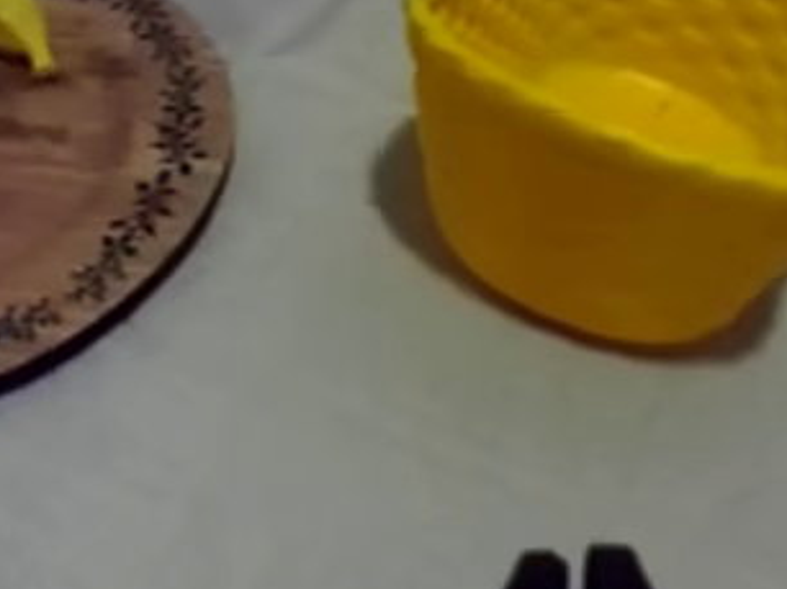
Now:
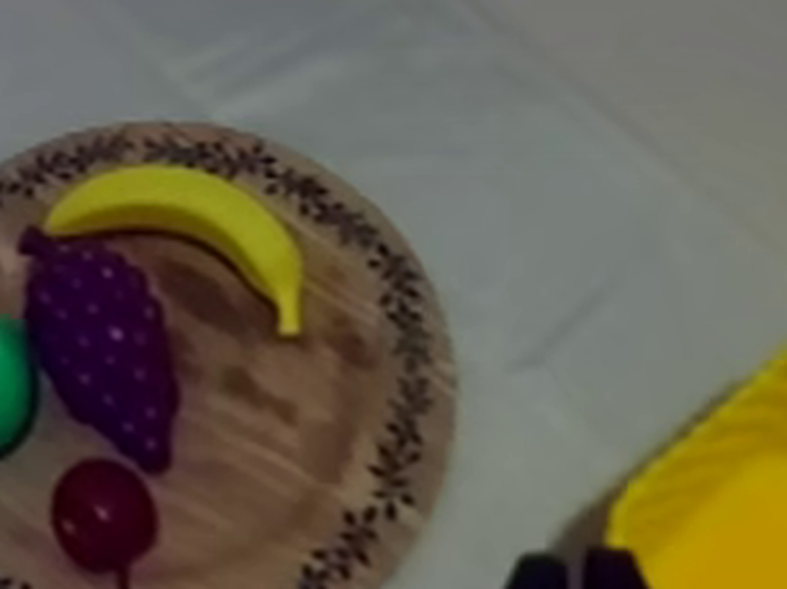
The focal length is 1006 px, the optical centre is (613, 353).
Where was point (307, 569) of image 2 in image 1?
[107, 240]
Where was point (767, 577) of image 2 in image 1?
hidden
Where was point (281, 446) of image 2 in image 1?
[56, 161]
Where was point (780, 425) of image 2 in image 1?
[564, 23]
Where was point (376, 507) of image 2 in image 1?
[169, 170]
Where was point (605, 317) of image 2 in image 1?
[358, 3]
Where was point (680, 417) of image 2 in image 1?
hidden
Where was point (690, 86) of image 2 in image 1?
out of view
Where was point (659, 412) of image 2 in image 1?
hidden
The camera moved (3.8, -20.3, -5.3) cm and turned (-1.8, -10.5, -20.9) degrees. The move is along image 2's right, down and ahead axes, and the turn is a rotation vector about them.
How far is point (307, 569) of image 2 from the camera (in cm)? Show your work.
In image 1: (107, 240)
Lens distortion: too large to triangulate
Depth ≈ 42.0 cm
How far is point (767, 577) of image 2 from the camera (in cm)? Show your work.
In image 1: hidden, so can't triangulate
Depth ≈ 50.9 cm
